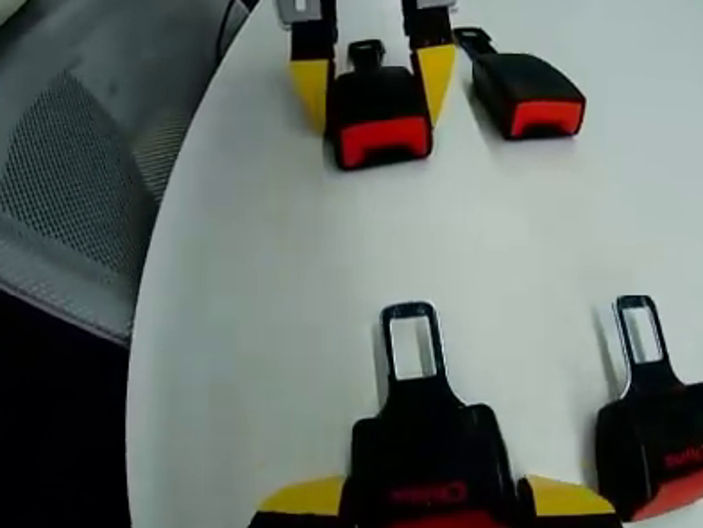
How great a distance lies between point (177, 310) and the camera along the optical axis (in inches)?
7.02

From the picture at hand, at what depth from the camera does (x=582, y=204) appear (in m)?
0.176

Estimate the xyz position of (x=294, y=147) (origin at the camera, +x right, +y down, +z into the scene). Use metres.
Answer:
(-0.038, -0.074, 0.232)

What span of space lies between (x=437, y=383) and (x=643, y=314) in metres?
0.101

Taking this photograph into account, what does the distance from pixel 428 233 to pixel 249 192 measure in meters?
0.106

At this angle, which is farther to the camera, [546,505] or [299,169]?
[299,169]

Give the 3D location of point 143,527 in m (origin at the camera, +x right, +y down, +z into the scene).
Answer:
(-0.100, 0.109, 0.121)

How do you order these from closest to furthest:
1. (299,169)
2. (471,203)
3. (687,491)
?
(687,491), (471,203), (299,169)

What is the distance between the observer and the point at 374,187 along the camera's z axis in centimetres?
20.1

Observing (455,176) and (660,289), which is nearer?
(660,289)

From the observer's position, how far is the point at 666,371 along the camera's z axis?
0.107 meters

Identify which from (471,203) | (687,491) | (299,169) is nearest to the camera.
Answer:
(687,491)

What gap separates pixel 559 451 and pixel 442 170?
15.2 centimetres

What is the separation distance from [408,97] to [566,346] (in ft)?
0.482

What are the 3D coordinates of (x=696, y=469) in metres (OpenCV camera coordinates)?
(0.117, 0.067, 0.075)

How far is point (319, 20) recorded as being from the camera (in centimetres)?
17.3

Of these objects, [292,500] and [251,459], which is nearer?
[292,500]

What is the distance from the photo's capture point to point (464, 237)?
0.573ft

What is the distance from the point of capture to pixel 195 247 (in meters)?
0.199

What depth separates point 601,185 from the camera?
18.3 cm

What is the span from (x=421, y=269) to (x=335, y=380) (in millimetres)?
62

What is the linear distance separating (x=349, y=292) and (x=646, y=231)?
163mm

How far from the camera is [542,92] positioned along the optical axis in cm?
18.3
